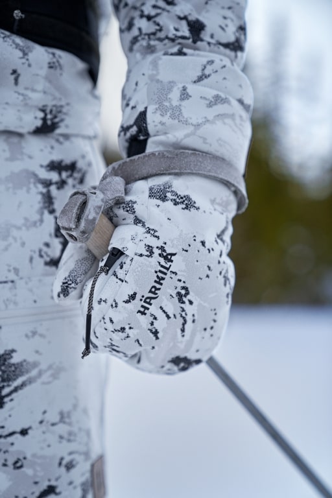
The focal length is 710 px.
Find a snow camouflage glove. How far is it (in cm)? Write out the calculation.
Pixel: (159, 273)
Endpoints: (128, 361), (196, 176)
Size in pixels = sqrt((196 - 128)**2 + (361 - 176)**2) = 197 px
True size ~ 17.1 cm
Depth = focal length * true size / size in pixels = 710 * 17.1 / 197 = 61.6 cm
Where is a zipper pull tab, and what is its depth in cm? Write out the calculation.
Pixel: (90, 301)
Endpoints: (82, 358), (113, 247)
Size in pixels = sqrt((113 - 82)**2 + (358 - 247)**2) = 115 px
True size ~ 9.9 cm
Depth = focal length * true size / size in pixels = 710 * 9.9 / 115 = 61.1 cm
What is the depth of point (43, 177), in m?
0.685
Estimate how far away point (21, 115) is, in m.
0.673
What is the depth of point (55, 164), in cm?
69.6
